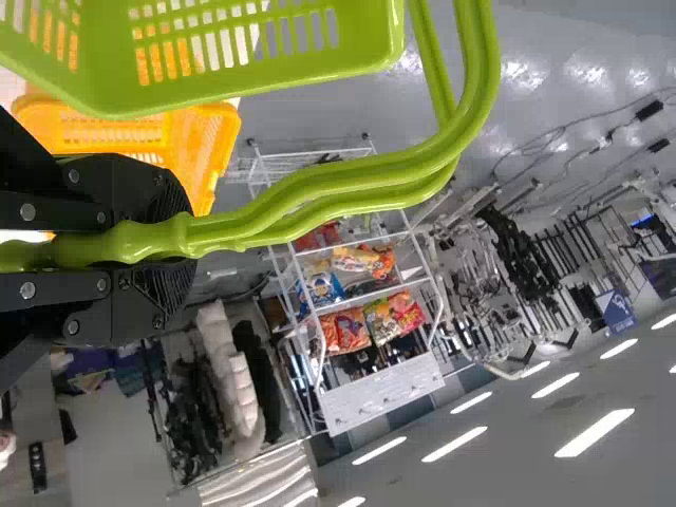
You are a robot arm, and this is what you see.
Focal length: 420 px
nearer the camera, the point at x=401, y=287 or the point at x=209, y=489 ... The point at x=401, y=287.
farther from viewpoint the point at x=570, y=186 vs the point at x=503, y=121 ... The point at x=570, y=186.
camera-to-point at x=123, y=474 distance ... 14.5 ft.
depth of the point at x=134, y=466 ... 14.7 ft.
